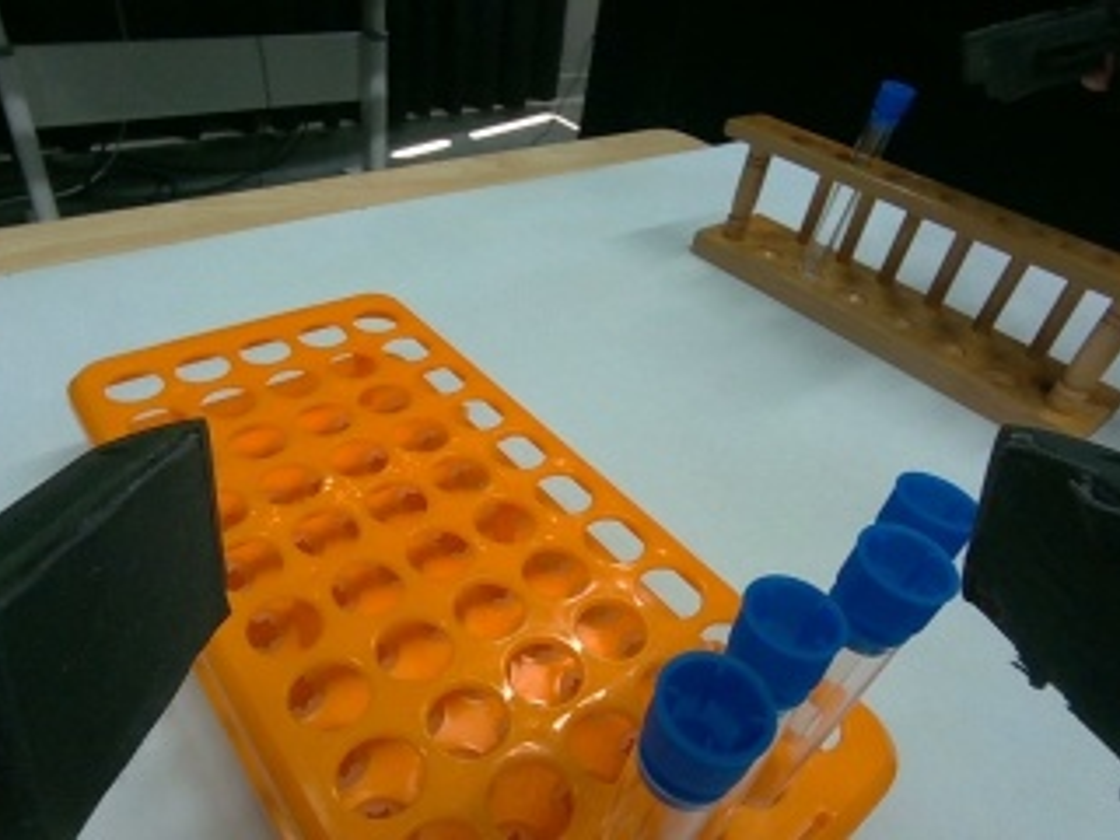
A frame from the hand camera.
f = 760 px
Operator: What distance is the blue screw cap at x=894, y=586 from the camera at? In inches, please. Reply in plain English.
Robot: The blue screw cap at x=894, y=586 appears at a camera distance of 4.7 inches.
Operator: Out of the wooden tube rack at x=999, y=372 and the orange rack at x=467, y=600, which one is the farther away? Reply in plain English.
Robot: Measured from the camera, the farther of the wooden tube rack at x=999, y=372 and the orange rack at x=467, y=600 is the wooden tube rack.
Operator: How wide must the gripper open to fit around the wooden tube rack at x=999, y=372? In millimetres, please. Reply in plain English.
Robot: The true width of the wooden tube rack at x=999, y=372 is 89 millimetres.
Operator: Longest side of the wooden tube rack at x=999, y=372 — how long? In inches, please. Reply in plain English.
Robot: Measured end to end, the wooden tube rack at x=999, y=372 is approximately 8.5 inches.
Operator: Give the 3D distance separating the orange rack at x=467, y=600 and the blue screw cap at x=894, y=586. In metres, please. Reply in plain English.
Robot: Straight-line distance, the orange rack at x=467, y=600 to the blue screw cap at x=894, y=586: 0.110 metres.
